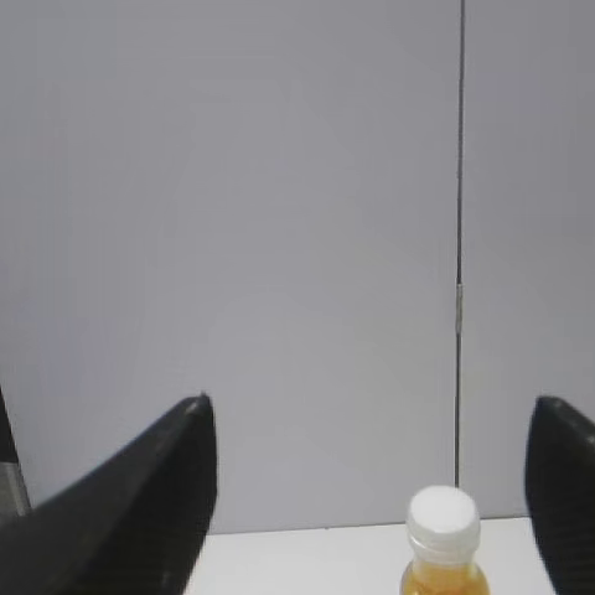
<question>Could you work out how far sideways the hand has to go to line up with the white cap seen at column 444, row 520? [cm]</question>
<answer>4.0cm to the right</answer>
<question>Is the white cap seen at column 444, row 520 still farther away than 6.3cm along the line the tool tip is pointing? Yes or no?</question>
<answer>yes</answer>
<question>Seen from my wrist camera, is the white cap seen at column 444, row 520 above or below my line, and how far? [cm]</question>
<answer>14.6cm down</answer>
